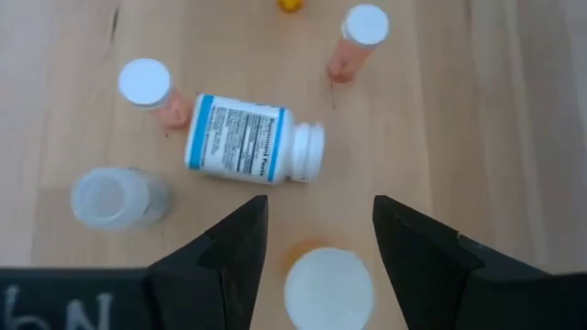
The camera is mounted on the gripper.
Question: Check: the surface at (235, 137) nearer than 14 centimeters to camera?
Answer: Nope.

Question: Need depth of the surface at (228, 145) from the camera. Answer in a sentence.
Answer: I'd say 17.9 centimeters.

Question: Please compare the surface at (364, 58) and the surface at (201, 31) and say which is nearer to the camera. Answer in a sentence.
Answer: The surface at (364, 58) is in front.

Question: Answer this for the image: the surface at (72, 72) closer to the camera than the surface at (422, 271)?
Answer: Nope.

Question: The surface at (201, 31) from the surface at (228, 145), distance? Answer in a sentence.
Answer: My estimate is 10.9 centimeters.

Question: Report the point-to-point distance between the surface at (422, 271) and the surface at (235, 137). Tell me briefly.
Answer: Roughly 13.2 centimeters.

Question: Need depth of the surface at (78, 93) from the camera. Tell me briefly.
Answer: Somewhere near 21.2 centimeters.

